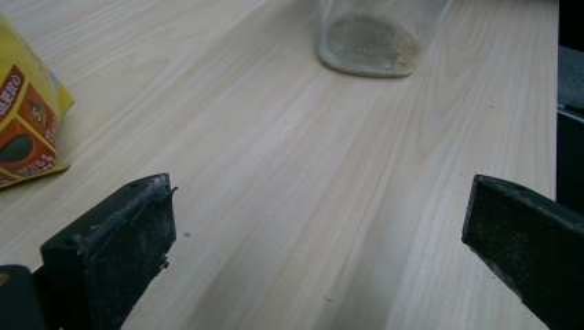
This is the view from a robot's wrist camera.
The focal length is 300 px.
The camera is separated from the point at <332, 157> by 158 mm.
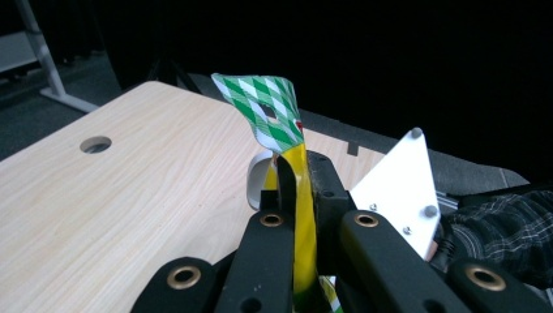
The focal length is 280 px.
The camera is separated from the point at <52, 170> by 446 mm.
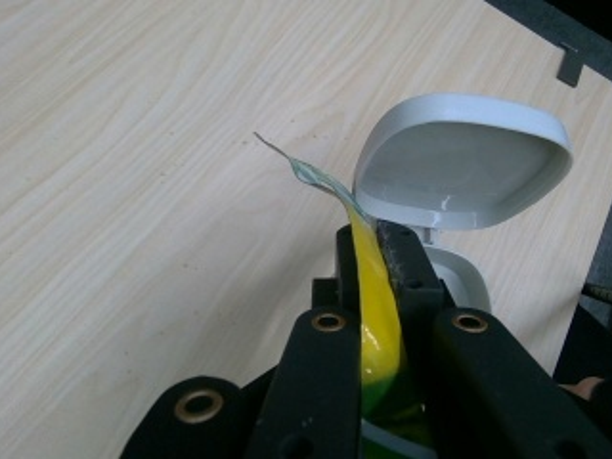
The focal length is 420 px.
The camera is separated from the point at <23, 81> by 311 mm.
